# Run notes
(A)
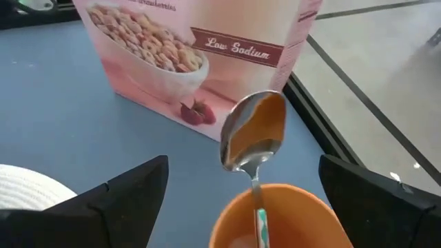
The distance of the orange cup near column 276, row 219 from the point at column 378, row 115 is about 62.3 in.
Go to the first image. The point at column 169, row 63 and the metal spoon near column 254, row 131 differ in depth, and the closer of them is the metal spoon near column 254, row 131.
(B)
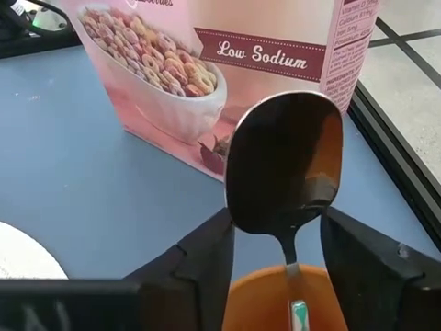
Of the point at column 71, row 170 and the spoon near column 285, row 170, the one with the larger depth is the point at column 71, row 170.
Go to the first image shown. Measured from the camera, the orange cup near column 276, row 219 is 6.0 in away.
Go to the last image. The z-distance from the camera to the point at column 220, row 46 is 5.5 in.
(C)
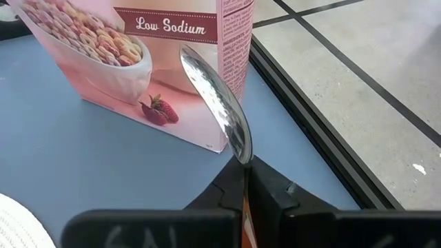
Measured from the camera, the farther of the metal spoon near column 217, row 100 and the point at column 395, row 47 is the point at column 395, row 47.
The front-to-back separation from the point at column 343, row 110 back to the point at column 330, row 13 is 23.8 in.
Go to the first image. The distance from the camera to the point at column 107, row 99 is 11.1 in.
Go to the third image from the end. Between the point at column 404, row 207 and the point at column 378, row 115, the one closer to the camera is the point at column 404, row 207.
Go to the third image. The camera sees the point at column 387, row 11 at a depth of 74.8 in.
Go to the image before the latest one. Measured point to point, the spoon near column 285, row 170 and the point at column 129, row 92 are 6.9 in apart.
